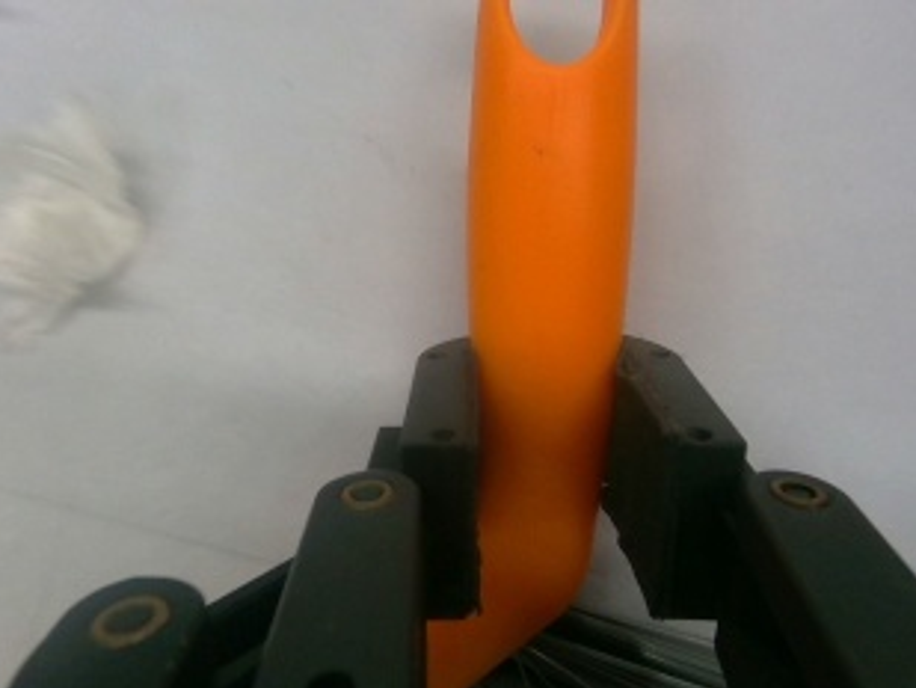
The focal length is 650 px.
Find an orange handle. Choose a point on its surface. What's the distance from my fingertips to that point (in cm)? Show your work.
Where the fingertips would meet: at (536, 392), depth ≈ 11.2 cm
Orange handle: at (552, 111), depth ≈ 8.1 cm
Ahead = object depth − fingertip depth = 8.1 − 11.2 = -3.1 cm
Right of the fingertips ≈ 0.0 cm
Down from the fingertips ≈ -3.7 cm
Distance = √(ahead² + right² + down²) = √((-3.1)² + 0.0² + (-3.7)²) = 4.8 cm
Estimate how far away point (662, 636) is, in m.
0.12
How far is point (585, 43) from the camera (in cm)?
12.8
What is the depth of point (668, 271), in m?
0.12
